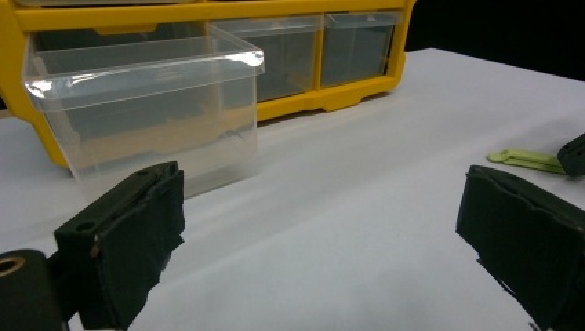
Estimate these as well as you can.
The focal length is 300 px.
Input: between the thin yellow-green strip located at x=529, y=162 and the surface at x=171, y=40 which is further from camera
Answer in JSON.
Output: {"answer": "thin yellow-green strip located at x=529, y=162"}
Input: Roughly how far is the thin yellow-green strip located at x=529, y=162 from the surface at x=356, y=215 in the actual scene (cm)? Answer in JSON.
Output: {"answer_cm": 17.9}
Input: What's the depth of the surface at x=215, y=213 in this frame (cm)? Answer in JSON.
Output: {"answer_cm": 20.6}
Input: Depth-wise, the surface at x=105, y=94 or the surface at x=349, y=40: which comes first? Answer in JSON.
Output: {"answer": "surface at x=105, y=94"}
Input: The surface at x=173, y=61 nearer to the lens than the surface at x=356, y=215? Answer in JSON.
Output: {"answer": true}
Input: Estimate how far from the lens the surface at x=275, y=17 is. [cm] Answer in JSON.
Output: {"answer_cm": 27.2}
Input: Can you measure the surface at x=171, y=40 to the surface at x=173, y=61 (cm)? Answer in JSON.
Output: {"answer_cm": 8.3}
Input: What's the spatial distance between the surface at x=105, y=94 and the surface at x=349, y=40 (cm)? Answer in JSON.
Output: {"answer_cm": 27.5}
